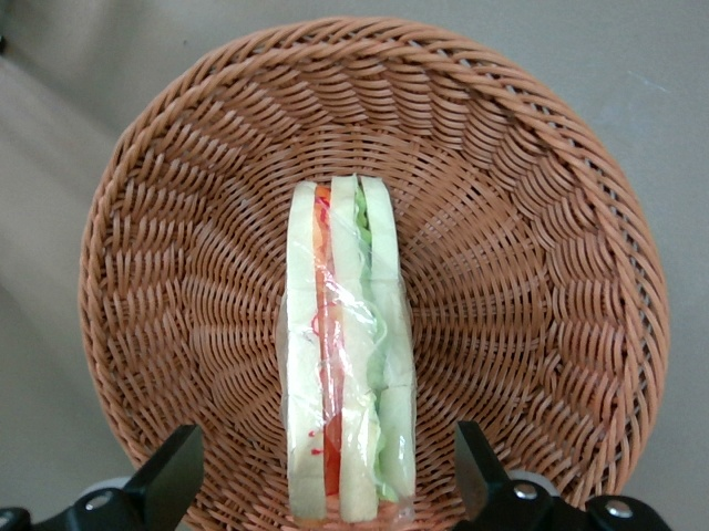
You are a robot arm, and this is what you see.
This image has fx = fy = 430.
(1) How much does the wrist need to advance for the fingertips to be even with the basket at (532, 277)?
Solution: ~69 mm
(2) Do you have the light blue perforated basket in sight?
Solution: No
